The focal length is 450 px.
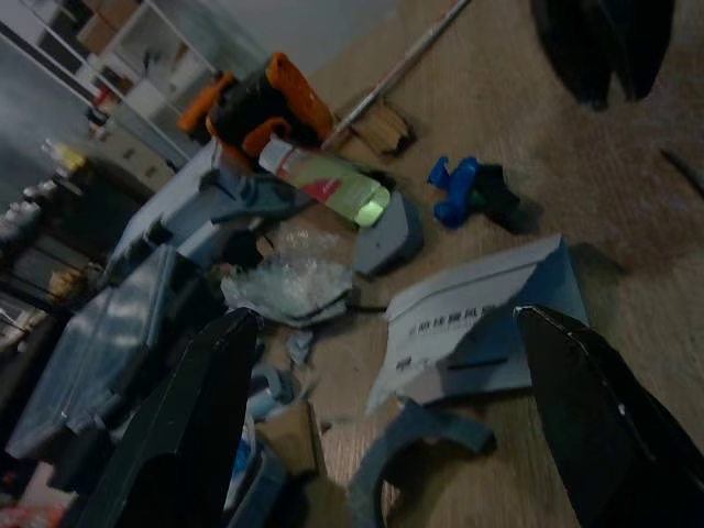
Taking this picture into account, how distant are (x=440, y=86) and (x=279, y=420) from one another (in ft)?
0.850

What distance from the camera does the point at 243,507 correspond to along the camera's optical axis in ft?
0.609

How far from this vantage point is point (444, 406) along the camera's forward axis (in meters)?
0.183

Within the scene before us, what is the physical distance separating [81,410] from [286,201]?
213mm

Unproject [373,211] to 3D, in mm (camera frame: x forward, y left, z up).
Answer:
(272, -11, 32)

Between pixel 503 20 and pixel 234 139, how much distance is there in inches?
9.43

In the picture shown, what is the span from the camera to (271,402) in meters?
0.247

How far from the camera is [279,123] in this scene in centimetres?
38.8

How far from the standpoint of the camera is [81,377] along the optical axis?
349 millimetres

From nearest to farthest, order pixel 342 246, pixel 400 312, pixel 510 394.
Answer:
pixel 510 394 → pixel 400 312 → pixel 342 246

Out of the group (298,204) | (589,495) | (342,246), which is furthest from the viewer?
(298,204)

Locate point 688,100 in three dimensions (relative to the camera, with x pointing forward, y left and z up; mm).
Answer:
(191, -143, 71)

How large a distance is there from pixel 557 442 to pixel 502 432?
81 millimetres

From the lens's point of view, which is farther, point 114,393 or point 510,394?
point 114,393

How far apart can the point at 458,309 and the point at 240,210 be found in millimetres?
246

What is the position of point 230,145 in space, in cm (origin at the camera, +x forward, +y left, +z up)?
(40.6, 11.4, 10.8)

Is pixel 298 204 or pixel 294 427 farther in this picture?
pixel 298 204

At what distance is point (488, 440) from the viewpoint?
0.163 meters

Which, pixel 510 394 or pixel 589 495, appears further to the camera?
pixel 510 394

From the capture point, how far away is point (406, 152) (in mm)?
315

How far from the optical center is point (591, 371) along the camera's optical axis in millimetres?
77

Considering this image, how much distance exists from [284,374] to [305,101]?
24.8cm

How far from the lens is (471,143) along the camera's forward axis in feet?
0.887
